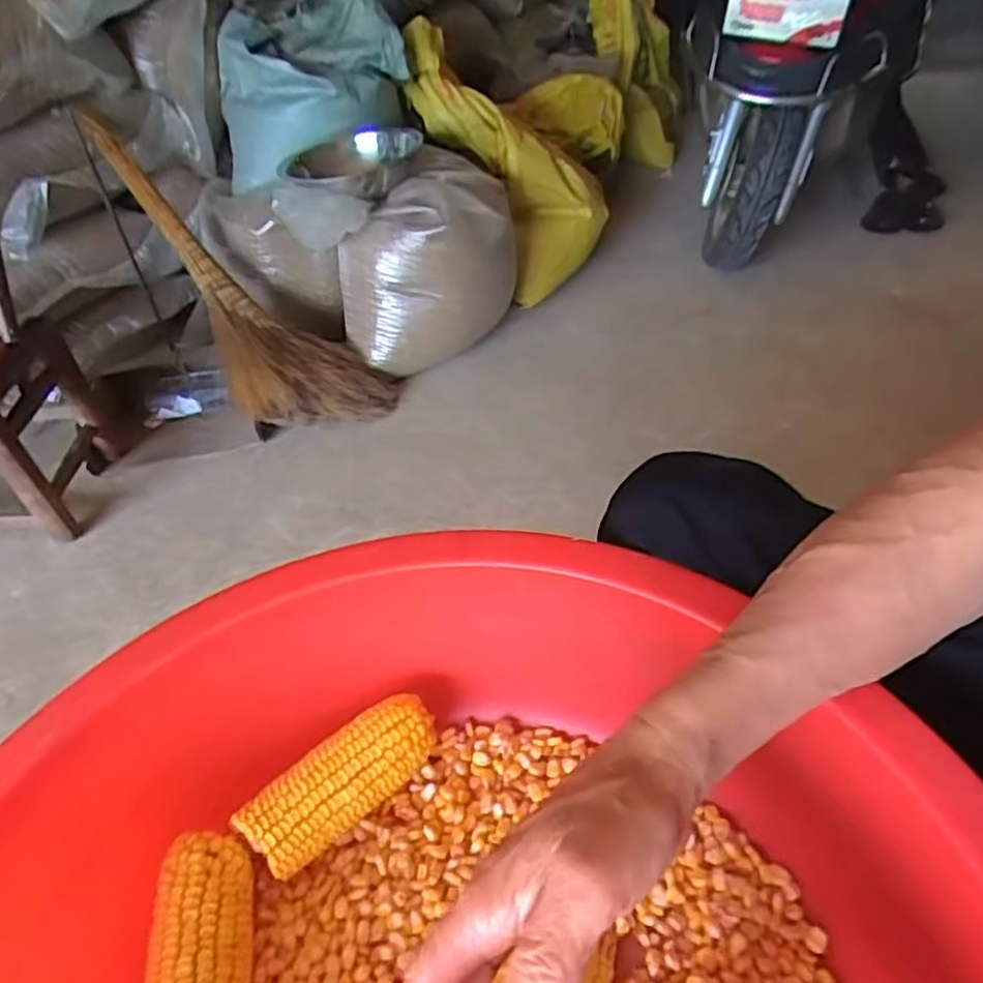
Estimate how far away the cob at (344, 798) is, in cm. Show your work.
Edge pixels: (252, 851), (427, 707)
True size ≈ 14.2 cm
Apparent size = sqrt((427 - 252)^2 + (851 - 707)^2) = 227 px
Focal length ≈ 700 px
Distance from the camera = focal length * true size / apparent size = 700 * 14.2 / 227 = 43.8 cm
